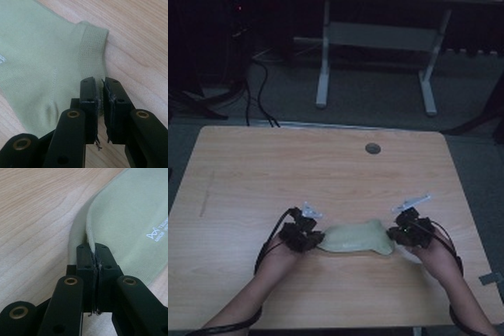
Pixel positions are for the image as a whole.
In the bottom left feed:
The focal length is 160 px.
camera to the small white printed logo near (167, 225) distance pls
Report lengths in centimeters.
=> 13.2cm from the camera.
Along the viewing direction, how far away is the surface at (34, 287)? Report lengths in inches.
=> Its depth is about 4.2in.
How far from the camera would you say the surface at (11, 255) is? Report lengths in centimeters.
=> Somewhere near 11.1cm.
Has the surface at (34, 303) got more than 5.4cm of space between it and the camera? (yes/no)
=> Yes.
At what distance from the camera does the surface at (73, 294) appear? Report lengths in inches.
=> That's 2.5in.
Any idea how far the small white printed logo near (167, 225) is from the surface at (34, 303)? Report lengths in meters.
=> Close to 0.120m.
